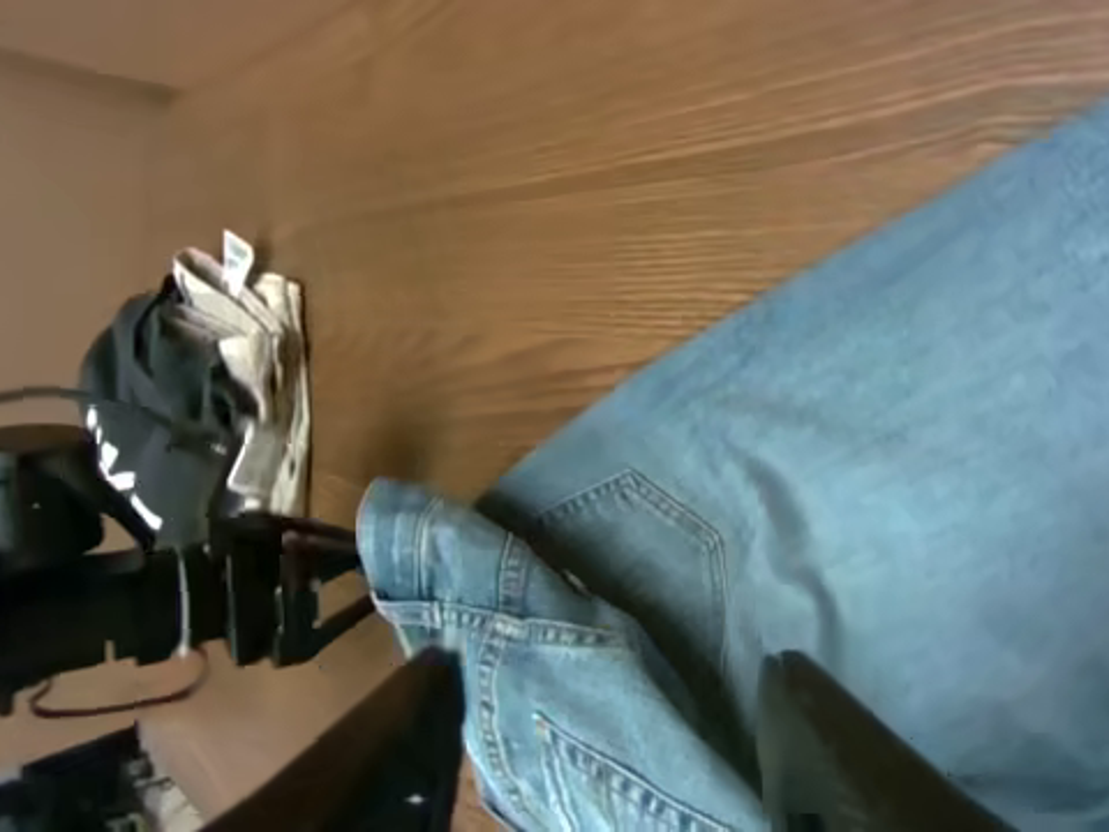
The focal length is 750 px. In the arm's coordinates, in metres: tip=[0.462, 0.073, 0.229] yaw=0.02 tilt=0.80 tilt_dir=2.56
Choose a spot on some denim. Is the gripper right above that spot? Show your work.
Denim: pixel (971, 477)
Where the gripper would land: (1024, 505)
Error right in the picture ≈ -0.018 m
Error up in the picture ≈ 0.009 m
Picture right, in the arm's axes = (cos(yaw), sin(yaw)) = (cos(0.02), sin(0.02)) = (1.000, 0.020)
Picture up, in the arm's axes = (-sin(yaw), cos(yaw)) = (-0.020, 1.000)
Move = error right × picture right + error up × picture up = -0.018 × (1.000, 0.020) + 0.009 × (-0.020, 1.000) = (-0.018, 0.009) m
Goal = tip + move = (0.462, 0.073) + (-0.018, 0.009) = (0.444, 0.082) m
Length of the move = √((-0.018)² + 0.009²) = 0.02012 m
Lined up (within 0.02 m)? 0.02012 ≥ 0.02, so no
